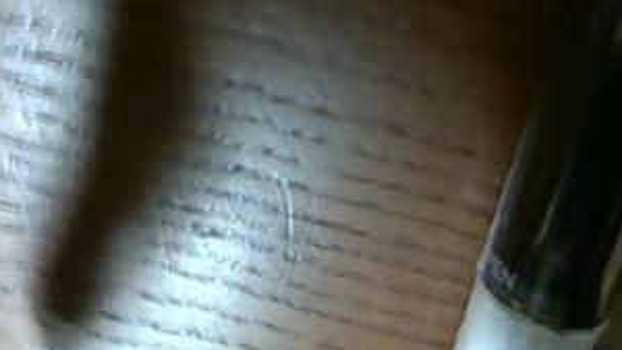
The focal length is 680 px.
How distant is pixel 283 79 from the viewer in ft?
0.256

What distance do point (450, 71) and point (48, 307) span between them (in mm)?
68

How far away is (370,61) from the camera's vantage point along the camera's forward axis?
7.6 cm

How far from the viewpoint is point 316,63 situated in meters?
0.077

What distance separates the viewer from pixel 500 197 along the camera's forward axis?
80 mm

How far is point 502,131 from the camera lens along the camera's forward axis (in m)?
0.079

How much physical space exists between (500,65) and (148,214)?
0.048 m

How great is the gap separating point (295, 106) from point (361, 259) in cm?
2.4

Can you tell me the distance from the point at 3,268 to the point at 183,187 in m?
0.033

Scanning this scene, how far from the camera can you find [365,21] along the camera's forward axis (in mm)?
74

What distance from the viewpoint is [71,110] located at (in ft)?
0.270

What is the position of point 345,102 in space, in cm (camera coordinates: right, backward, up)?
(0.4, -7.9, 0.9)

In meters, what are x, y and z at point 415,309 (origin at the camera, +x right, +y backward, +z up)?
(0.015, -0.095, -0.019)

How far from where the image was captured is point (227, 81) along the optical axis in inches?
3.10

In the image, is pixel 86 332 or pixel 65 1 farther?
pixel 86 332

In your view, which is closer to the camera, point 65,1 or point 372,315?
point 65,1

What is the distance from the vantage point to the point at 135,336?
10.2 cm

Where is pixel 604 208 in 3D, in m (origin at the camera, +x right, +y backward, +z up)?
(0.029, -0.069, -0.003)

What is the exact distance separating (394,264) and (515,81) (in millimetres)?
29
